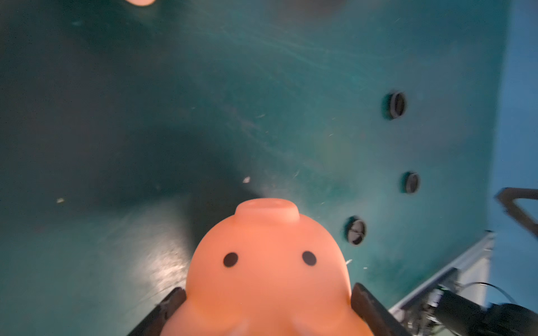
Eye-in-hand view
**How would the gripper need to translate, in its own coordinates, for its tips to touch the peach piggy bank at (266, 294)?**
Left 0.0 centimeters / down 0.4 centimeters / back 0.4 centimeters.

